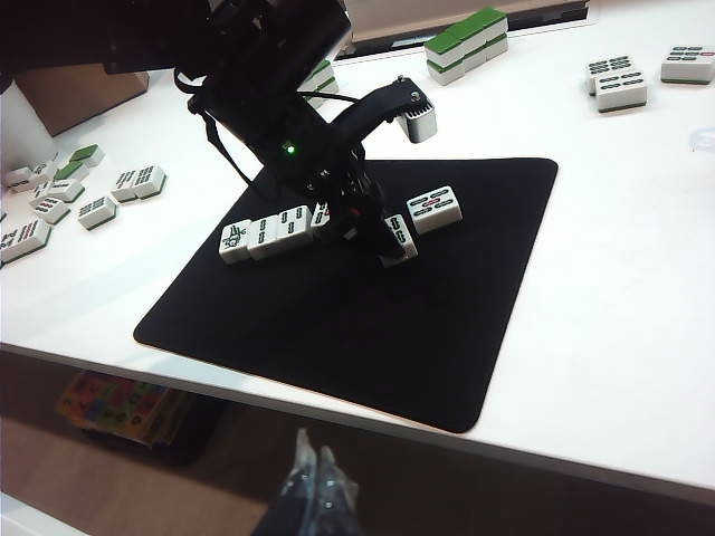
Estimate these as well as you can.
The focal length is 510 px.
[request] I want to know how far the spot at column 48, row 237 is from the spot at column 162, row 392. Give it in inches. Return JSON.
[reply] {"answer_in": 23.0}
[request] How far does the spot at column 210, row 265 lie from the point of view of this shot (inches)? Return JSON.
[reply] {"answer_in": 22.0}
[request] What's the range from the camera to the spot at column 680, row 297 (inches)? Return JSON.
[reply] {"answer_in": 14.1}
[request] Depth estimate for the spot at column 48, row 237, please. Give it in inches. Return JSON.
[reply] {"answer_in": 29.0}
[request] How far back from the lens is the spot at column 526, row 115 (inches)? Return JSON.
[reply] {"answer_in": 22.0}
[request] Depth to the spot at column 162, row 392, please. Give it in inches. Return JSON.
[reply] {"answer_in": 47.7}
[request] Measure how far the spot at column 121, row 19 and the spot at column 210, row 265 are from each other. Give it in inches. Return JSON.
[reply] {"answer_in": 11.7}
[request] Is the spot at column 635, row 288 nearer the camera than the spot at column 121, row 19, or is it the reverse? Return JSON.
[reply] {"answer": "spot at column 121, row 19"}
